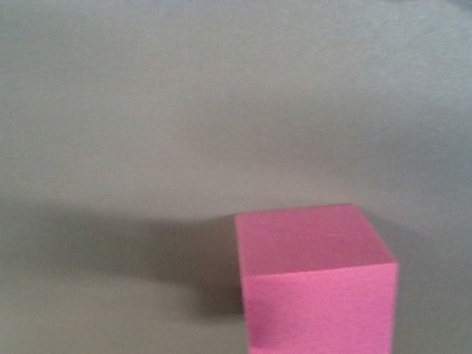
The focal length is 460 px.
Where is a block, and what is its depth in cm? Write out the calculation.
Pixel: (317, 266)
Opposite edges: (244, 304), (395, 290)
Size in pixels = sqrt((395 - 244)^2 + (304 - 290)^2) = 152 px
Real size ≈ 5.9 cm
Distance = focal length * real size / size in pixels = 460 * 5.9 / 152 = 17.9 cm
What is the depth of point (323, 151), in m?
0.214
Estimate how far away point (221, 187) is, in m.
0.218
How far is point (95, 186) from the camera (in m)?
0.215
